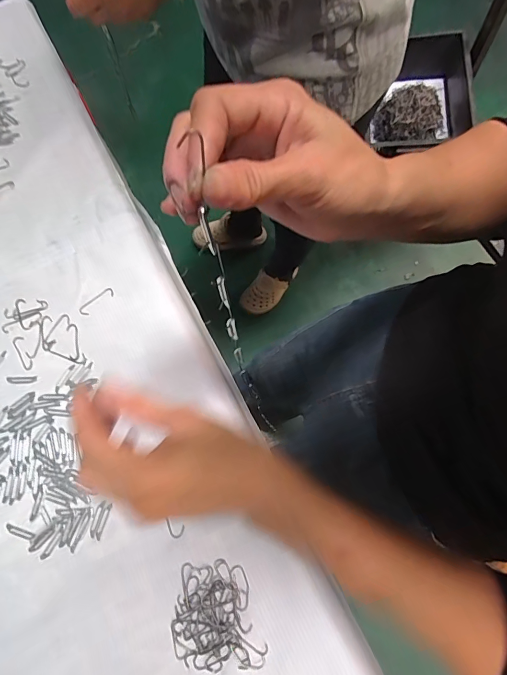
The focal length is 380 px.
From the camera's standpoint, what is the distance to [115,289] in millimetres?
443

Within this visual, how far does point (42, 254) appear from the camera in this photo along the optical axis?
0.464 metres

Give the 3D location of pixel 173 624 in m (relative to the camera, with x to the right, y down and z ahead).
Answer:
(-0.071, 0.255, 0.316)

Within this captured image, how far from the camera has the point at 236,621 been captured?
1.026 ft

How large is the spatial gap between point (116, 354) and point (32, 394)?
95 millimetres

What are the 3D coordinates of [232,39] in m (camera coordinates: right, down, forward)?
(-0.026, -0.381, 0.540)

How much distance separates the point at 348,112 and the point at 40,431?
582 mm

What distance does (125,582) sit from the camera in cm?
33.2

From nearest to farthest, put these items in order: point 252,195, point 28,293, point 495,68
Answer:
point 252,195 → point 28,293 → point 495,68

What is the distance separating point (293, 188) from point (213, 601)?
1.101 ft

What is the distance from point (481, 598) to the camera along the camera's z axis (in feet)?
0.656

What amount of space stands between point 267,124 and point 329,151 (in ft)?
0.105

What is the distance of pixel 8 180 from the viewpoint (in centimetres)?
50.9

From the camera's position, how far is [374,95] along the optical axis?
0.595 metres

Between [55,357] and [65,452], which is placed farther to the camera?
[55,357]

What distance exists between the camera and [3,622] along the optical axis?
32.5 centimetres

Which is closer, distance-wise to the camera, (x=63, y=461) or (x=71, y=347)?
(x=63, y=461)

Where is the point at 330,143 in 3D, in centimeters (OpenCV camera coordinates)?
(3.7, -9.1, 19.3)

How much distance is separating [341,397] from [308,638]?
9.22 inches

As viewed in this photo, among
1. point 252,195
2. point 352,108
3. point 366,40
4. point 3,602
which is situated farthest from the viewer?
point 352,108

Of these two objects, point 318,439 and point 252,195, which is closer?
point 252,195

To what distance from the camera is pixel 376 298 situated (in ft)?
1.621

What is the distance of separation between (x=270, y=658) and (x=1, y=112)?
0.711 m
